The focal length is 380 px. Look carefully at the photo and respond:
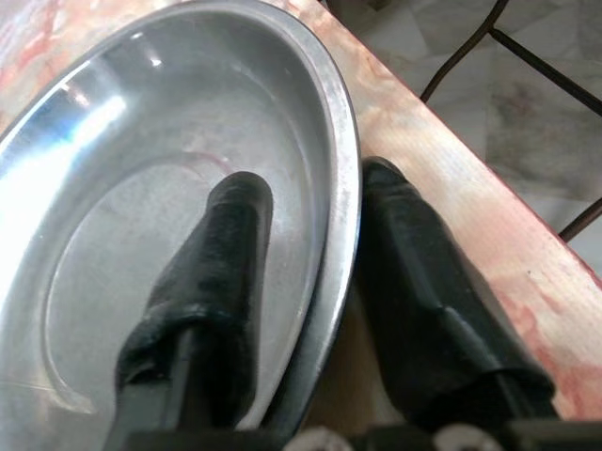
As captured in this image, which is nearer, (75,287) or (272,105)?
(272,105)

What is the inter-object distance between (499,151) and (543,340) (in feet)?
2.835

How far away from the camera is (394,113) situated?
0.124 m

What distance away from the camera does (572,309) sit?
0.079 m

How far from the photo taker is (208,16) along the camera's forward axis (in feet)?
0.454

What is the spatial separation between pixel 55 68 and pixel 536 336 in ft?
0.922

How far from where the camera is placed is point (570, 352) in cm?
7.7

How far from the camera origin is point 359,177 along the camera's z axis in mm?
77

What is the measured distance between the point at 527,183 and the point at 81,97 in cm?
85.5

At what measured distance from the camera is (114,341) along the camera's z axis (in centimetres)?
13.2

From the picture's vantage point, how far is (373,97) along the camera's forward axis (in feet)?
0.438

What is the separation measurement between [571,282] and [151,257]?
12.7 centimetres

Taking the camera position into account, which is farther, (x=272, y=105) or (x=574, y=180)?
(x=574, y=180)

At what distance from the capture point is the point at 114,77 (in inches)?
6.72

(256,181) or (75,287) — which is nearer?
(256,181)

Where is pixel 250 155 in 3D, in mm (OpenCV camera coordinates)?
(-18, -23, 136)

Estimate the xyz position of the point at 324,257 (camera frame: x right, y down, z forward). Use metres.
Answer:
(0.004, 0.007, 0.071)
